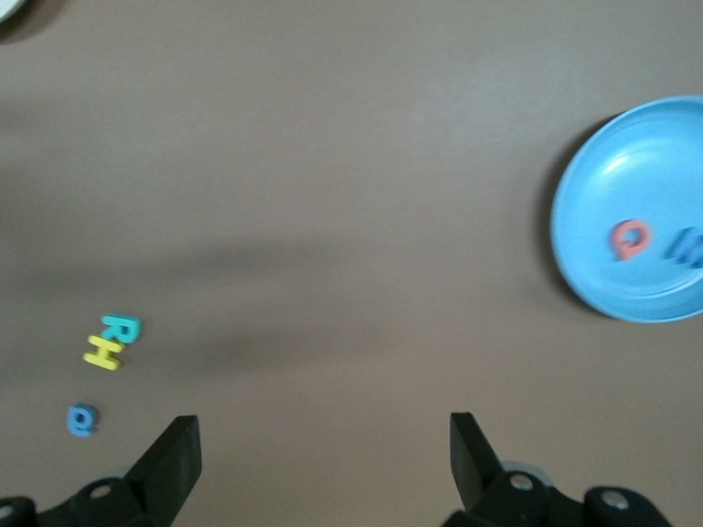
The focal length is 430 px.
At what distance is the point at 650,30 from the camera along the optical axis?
365 mm

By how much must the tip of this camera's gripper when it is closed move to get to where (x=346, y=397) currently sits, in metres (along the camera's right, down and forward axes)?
(0.003, 0.077, 0.272)

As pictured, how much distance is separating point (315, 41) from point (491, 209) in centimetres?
21.9

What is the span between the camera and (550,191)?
39.2 centimetres

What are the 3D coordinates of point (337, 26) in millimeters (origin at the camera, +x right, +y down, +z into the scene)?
(-14, -208, 369)

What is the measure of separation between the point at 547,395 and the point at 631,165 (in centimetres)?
23.6

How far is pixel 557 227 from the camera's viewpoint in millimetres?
375

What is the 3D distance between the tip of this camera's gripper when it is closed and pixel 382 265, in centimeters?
25.5

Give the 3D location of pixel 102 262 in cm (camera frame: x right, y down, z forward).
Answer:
(-24.6, -0.2, 41.3)

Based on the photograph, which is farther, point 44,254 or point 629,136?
point 44,254

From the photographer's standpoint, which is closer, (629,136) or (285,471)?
(629,136)

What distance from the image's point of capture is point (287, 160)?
392 mm

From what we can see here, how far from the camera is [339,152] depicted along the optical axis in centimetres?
39.0

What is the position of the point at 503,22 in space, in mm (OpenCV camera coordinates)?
(130, -211, 366)

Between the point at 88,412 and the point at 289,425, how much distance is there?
20.9 centimetres

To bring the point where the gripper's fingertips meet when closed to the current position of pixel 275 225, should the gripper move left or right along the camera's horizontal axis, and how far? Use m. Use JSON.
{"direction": "left", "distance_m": 0.064}

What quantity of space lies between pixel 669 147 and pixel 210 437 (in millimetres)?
528

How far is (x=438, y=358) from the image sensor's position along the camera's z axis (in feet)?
1.40

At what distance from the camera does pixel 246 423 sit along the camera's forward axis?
17.49 inches

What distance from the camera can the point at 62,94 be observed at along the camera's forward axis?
1.259 ft

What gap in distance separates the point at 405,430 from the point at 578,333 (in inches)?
7.87

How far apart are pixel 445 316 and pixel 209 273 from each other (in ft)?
0.77

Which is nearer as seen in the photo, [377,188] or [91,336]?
[377,188]

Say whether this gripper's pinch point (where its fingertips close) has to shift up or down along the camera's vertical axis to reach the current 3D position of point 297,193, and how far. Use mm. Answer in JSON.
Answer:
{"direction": "up", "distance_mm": 127}

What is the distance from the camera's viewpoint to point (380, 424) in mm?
441
